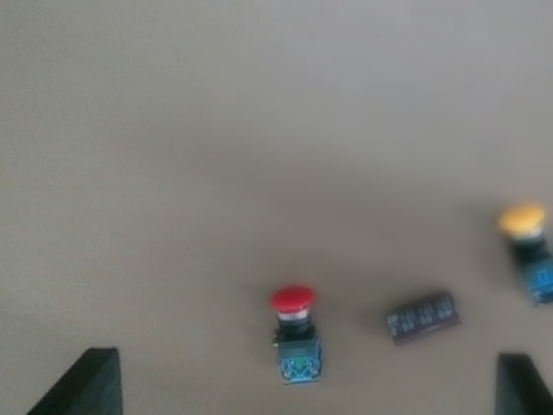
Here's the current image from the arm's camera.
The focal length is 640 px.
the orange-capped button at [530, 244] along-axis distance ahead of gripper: 364 mm
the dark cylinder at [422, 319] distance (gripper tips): 407 mm
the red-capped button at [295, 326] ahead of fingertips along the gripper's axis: 373 mm
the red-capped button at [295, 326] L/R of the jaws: Left
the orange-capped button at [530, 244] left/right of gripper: Right
